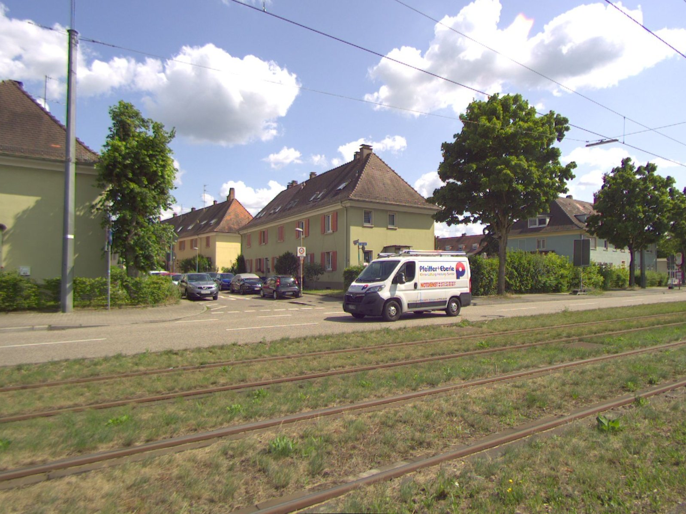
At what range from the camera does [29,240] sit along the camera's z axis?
19.5 m

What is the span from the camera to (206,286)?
968 inches

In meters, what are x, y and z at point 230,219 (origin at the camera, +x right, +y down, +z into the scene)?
(-15.57, -4.88, 58.37)

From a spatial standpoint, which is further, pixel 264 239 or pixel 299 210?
pixel 264 239

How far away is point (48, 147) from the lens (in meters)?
20.4

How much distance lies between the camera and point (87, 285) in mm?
17228

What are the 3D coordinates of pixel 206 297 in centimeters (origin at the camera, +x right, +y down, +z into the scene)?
(-860, 244, 2671)

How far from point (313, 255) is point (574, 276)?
22.0 m

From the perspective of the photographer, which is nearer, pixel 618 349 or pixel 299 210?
pixel 618 349

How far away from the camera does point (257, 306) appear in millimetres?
20066

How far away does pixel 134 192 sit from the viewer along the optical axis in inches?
753

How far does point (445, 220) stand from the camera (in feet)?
87.0

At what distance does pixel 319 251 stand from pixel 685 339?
2616cm

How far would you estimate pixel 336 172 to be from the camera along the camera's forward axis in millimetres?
37102

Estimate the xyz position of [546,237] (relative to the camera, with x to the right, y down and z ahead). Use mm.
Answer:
(24541, -2270, 50834)

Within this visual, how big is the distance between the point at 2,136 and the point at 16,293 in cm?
838

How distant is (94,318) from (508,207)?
21.9m

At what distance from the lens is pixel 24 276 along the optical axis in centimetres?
1936

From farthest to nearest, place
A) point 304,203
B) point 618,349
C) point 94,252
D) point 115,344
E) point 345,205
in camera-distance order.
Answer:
point 304,203 > point 345,205 > point 94,252 > point 115,344 > point 618,349

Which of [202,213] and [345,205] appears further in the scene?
[202,213]

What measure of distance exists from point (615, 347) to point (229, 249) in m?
53.6

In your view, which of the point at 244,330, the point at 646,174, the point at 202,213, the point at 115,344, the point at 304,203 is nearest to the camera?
the point at 115,344

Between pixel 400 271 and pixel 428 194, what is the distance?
1389 centimetres
